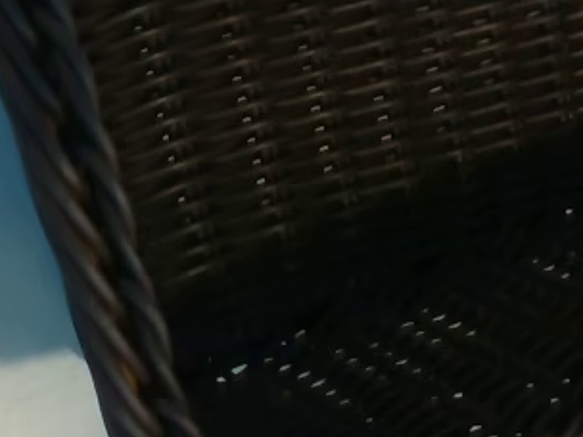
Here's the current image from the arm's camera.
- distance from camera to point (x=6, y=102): 15.9 cm
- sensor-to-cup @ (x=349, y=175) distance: Not found
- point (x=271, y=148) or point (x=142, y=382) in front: Point (x=142, y=382)
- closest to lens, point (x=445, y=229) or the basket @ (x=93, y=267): The basket @ (x=93, y=267)
